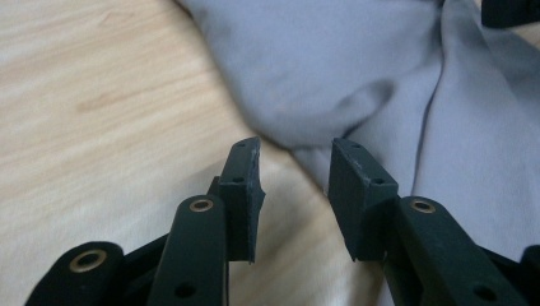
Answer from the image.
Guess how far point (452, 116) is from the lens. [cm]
Roughly 14.8 centimetres from the viewpoint.
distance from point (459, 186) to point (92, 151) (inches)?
Approximately 6.6 inches.
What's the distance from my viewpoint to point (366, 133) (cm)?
12.8 centimetres or so.
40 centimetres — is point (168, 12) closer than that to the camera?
yes
